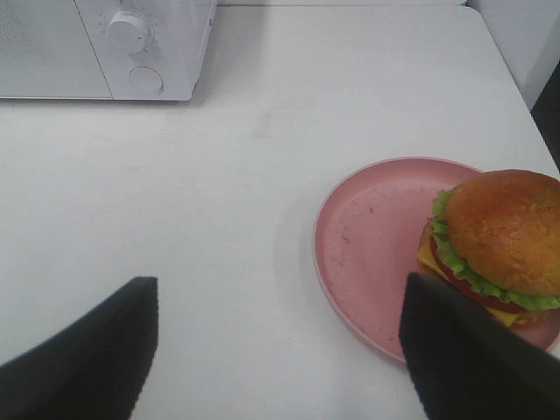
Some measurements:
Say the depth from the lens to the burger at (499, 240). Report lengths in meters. roughly 0.31m
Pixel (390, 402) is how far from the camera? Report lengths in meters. roughly 0.32m
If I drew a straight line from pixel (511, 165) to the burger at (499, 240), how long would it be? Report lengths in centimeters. roughly 20cm
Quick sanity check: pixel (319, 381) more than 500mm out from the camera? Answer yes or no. no
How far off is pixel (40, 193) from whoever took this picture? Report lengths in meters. roughly 0.45m
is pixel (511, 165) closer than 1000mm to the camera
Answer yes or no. yes
